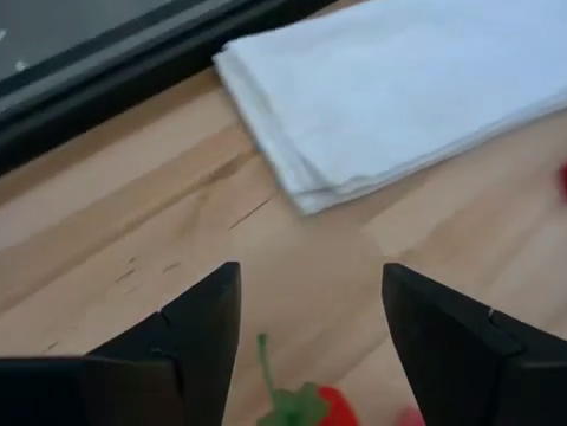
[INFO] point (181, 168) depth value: 200mm.
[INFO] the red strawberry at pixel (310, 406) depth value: 157mm.
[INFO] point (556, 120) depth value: 226mm.
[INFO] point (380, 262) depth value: 185mm.
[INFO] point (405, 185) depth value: 203mm.
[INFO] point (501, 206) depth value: 201mm.
